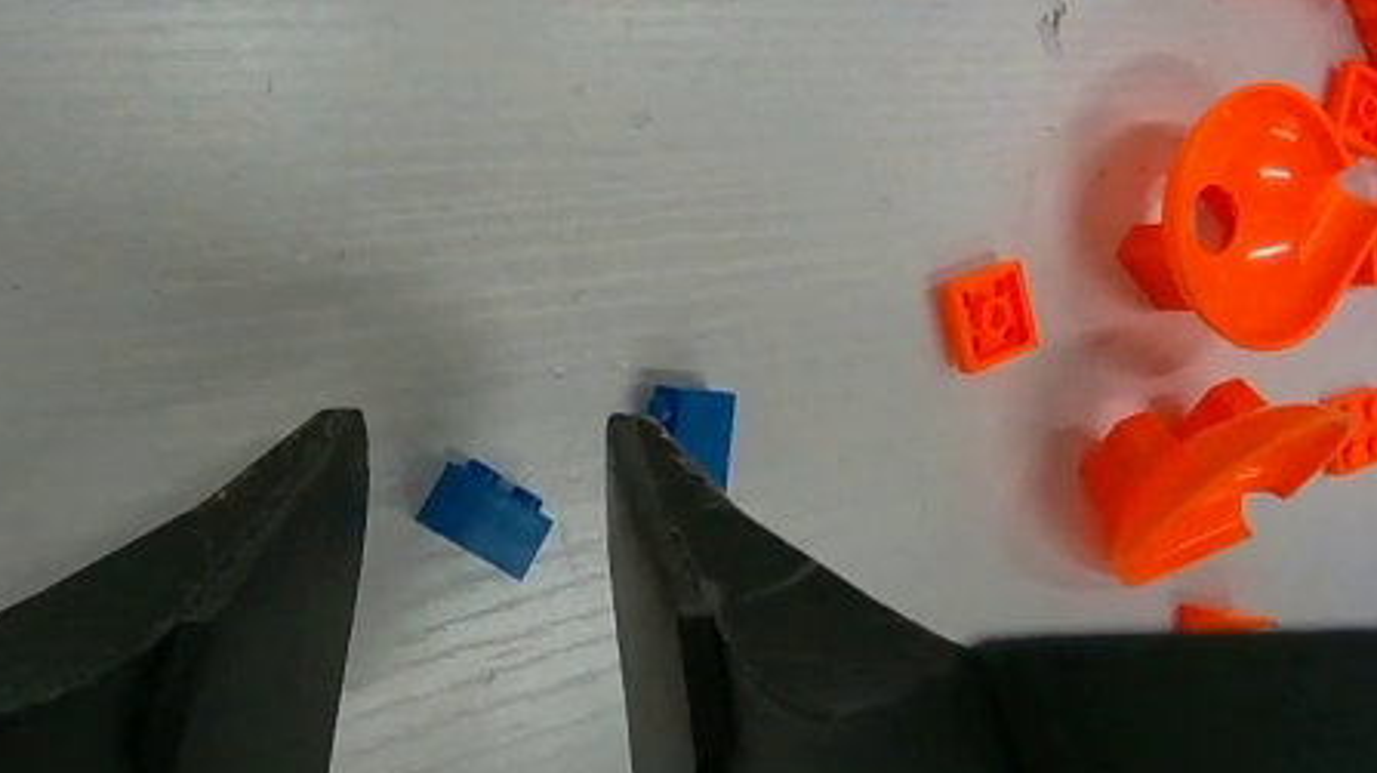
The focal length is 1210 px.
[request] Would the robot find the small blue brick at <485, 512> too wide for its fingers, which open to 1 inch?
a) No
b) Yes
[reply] a
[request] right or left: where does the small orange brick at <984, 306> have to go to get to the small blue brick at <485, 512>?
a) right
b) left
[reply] b
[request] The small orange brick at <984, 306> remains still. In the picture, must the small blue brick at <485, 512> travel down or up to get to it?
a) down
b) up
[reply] b
